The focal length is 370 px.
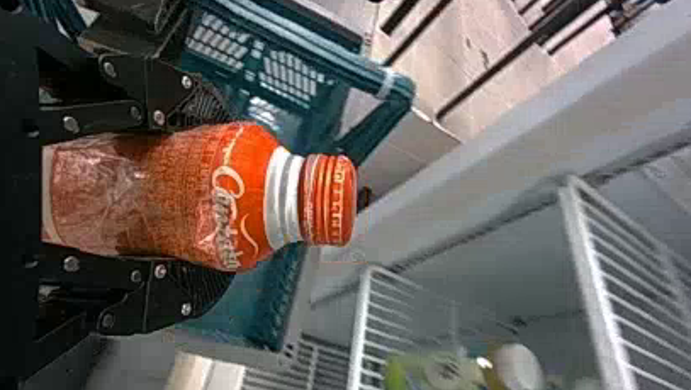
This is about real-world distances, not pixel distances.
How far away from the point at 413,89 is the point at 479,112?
1473mm

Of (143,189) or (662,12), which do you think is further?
(662,12)

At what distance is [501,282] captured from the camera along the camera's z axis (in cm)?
52.9

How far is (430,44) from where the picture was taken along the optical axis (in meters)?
1.587

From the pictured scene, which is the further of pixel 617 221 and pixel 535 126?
pixel 617 221

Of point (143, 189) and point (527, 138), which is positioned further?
point (527, 138)

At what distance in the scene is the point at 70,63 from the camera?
0.111m

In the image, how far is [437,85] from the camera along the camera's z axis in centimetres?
145.3

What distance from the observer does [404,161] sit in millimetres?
1426

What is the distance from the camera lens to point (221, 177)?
134 millimetres

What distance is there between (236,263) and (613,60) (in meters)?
0.292

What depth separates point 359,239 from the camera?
499 mm

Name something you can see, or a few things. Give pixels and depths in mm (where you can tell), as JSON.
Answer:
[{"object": "bottle", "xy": [230, 197], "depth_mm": 135}, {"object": "teal basket", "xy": [274, 83]}]

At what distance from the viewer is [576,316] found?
0.566m

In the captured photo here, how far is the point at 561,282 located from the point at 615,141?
10.72 inches

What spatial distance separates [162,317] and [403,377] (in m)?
0.375

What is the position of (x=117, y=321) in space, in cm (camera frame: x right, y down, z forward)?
(-7.4, 4.1, 12.1)

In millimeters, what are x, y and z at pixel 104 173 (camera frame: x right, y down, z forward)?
(-96, -9, 148)
